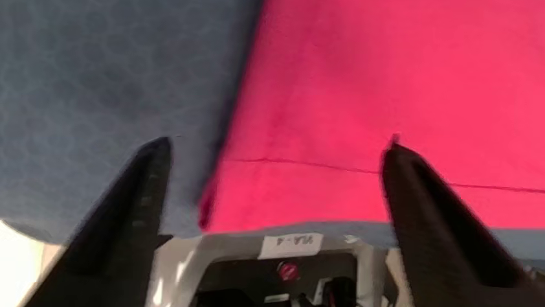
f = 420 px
Of point (17,269) and point (6,192), nearest the camera position is point (6,192).
The depth of point (256,33) is 12.8 centimeters.
The range from the camera to point (248,183) is 14.4 centimeters.
The vector from point (6,192) to point (17,269) has a length of 64.1 centimeters.
The estimated depth of point (255,90) from the camera is 13.0 centimeters.
